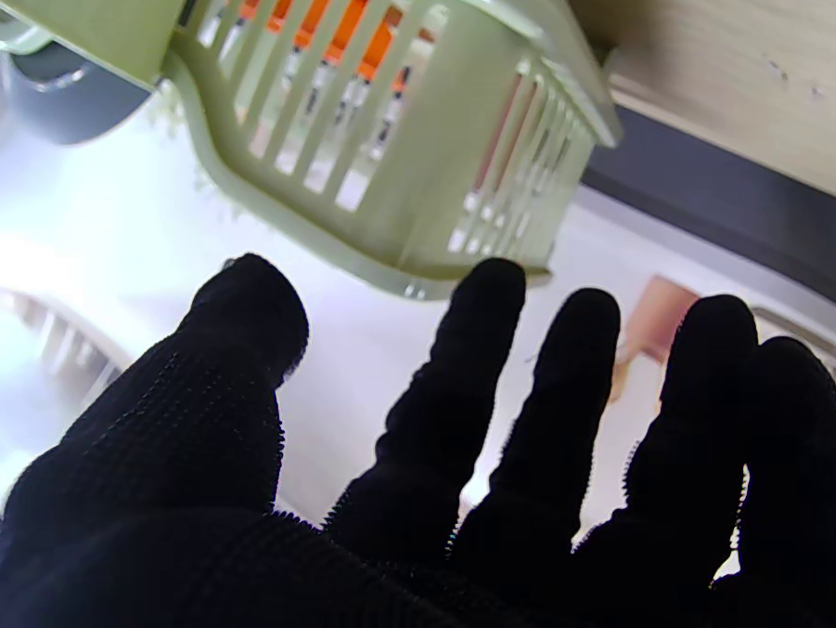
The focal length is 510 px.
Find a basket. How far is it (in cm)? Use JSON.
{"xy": [391, 85], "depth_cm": 23.0}
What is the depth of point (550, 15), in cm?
21.7
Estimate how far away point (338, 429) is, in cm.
78.5
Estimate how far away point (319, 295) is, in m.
0.79
